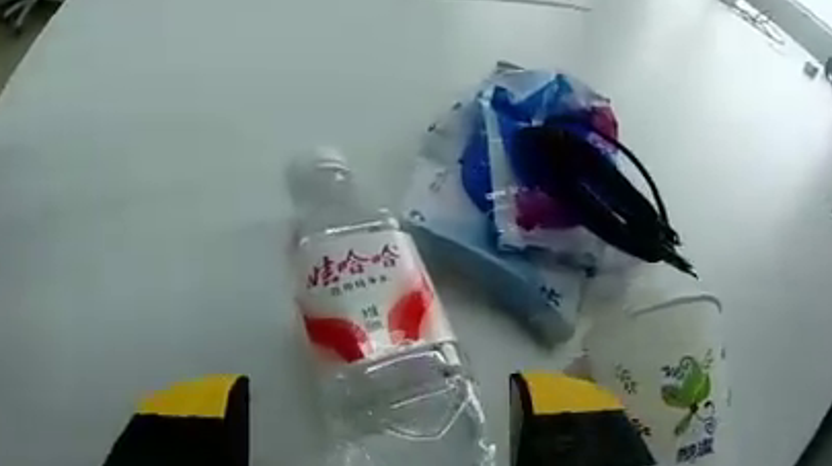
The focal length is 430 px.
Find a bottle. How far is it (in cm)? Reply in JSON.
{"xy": [397, 386], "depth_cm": 12.4}
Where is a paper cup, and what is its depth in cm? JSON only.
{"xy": [652, 345], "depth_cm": 13.8}
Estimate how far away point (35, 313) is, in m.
0.163
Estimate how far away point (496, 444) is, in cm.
15.5
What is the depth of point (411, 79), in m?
0.338
